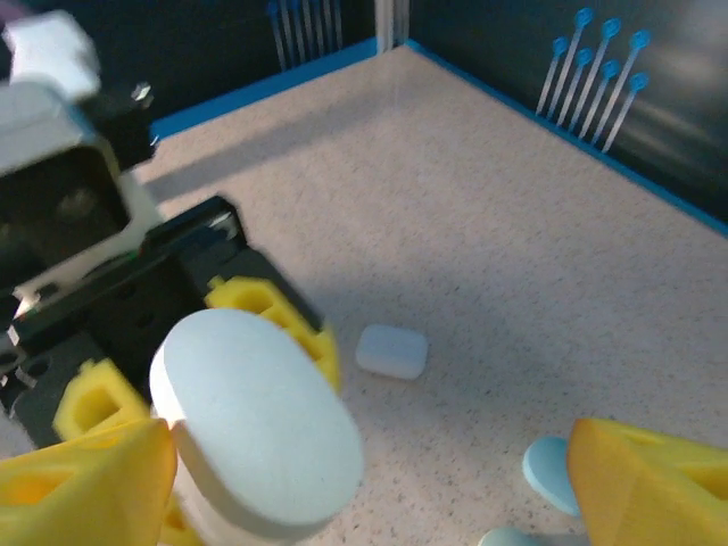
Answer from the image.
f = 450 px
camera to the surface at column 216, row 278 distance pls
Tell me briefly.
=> It's 14.8 cm away.
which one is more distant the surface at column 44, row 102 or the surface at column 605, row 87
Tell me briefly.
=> The surface at column 605, row 87 is further.
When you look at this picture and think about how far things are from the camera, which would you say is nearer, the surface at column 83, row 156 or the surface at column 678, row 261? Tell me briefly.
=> The surface at column 83, row 156 is the nearer one.
